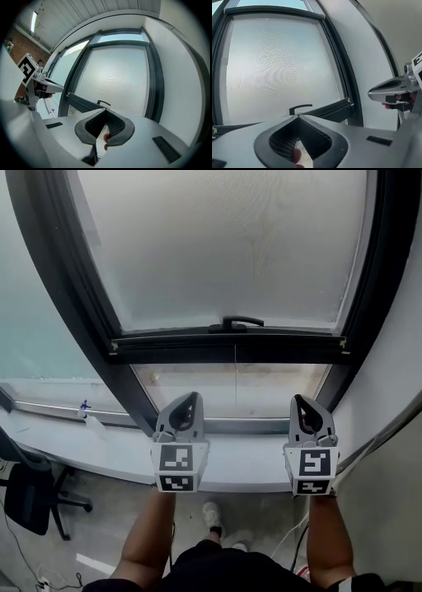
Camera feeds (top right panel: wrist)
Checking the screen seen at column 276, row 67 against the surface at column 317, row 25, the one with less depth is the screen seen at column 276, row 67.
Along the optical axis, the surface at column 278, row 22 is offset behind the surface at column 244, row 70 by 165 millimetres.
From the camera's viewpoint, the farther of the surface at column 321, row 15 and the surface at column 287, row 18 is the surface at column 321, row 15.
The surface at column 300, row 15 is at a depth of 480 millimetres.
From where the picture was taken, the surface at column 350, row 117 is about 585 millimetres away.
